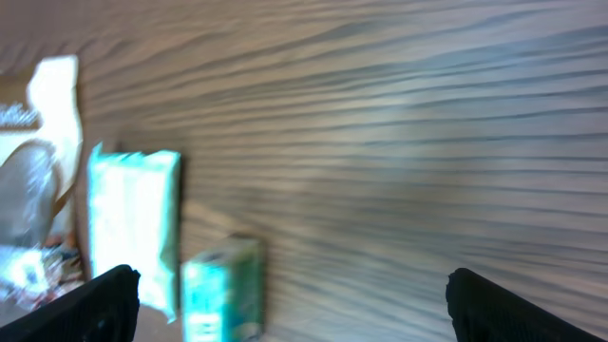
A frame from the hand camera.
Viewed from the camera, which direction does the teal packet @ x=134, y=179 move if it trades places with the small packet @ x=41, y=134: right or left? left
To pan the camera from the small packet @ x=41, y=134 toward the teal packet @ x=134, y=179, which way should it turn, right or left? right
